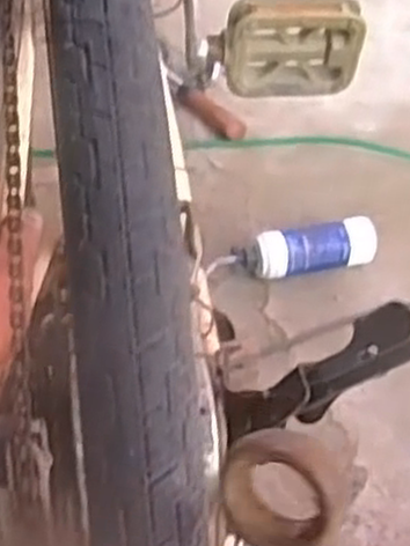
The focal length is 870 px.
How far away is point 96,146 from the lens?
0.778ft

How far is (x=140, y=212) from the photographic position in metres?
0.229

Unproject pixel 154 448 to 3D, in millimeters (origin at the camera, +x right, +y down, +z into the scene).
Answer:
(-13, 44, 213)

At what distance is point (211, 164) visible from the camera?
51.50 inches

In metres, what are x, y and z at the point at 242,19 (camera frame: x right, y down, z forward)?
(0.025, -0.168, 0.601)

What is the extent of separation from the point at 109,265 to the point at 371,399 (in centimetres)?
86.3

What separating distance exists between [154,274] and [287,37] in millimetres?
433

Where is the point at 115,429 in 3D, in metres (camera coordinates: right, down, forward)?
(-0.022, 0.039, 0.214)

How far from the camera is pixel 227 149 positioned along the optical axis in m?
1.333

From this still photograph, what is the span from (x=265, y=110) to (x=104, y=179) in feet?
4.050

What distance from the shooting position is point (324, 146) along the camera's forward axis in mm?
1363

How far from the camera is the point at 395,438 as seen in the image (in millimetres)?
1024

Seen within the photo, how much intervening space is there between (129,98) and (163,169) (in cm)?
2.2

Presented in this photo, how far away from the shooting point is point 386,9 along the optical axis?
1674 mm

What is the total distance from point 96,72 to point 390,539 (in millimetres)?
817

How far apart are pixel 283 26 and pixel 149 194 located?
0.406 m

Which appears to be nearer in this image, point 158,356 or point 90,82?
point 158,356

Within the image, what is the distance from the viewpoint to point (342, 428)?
1027mm

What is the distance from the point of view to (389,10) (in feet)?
5.489
